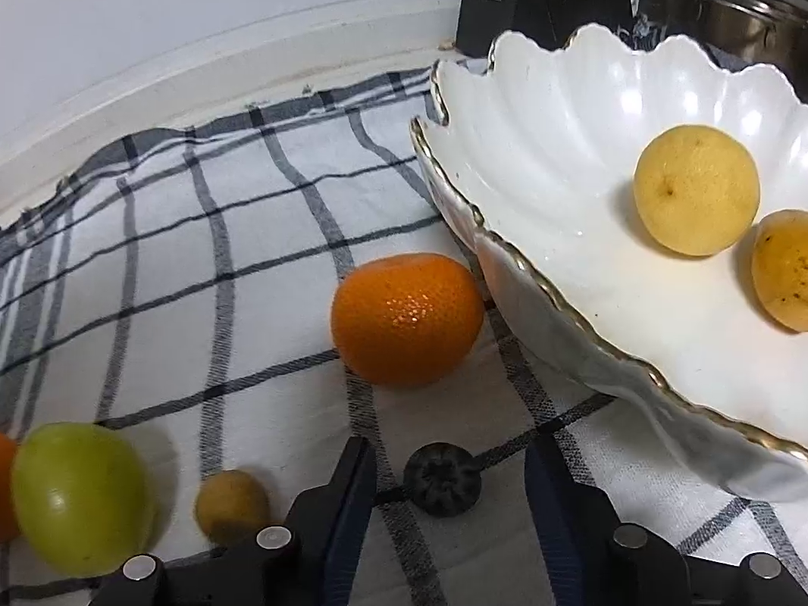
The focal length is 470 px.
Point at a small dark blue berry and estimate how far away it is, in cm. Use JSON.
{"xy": [443, 479], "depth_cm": 12.2}
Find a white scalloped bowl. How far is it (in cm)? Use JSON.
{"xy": [542, 161], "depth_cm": 21.3}
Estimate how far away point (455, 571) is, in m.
0.12
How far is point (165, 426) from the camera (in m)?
0.15
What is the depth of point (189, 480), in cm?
13.2
